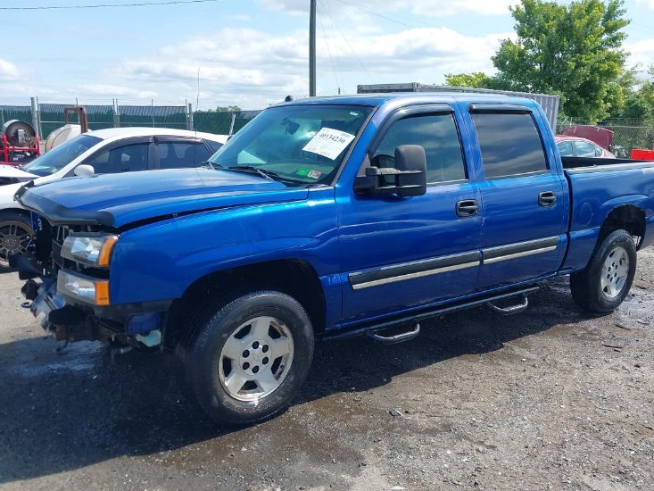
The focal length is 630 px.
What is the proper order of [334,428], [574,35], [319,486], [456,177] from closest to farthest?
[319,486] → [334,428] → [456,177] → [574,35]

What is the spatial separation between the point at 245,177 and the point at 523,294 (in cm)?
264

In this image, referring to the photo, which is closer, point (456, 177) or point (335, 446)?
point (335, 446)

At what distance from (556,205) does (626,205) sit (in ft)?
4.30

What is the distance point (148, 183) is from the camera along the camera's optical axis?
12.8ft

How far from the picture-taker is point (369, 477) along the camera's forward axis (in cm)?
329

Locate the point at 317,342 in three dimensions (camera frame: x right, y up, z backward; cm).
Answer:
(-7, -74, -479)

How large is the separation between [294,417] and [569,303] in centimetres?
386

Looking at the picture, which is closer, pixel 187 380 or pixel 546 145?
pixel 187 380

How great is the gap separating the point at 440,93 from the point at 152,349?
9.22 feet

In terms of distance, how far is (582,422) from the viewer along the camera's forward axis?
12.9 ft

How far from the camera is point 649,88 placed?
47.1 meters

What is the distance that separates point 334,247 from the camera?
3.87 meters

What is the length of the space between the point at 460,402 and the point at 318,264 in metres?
1.39

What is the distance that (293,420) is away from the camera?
12.8 ft

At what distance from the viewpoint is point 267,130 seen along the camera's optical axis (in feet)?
15.8

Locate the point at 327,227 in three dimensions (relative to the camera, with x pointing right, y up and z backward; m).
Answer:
(0.00, 0.11, -3.83)

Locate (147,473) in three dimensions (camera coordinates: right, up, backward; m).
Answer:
(-0.93, -1.18, -3.26)

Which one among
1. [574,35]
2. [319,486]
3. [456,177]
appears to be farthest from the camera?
[574,35]

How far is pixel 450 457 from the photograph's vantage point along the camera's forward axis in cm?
350

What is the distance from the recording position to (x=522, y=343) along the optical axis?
537cm

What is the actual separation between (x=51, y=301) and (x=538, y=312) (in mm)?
4508

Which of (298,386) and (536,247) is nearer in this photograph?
(298,386)
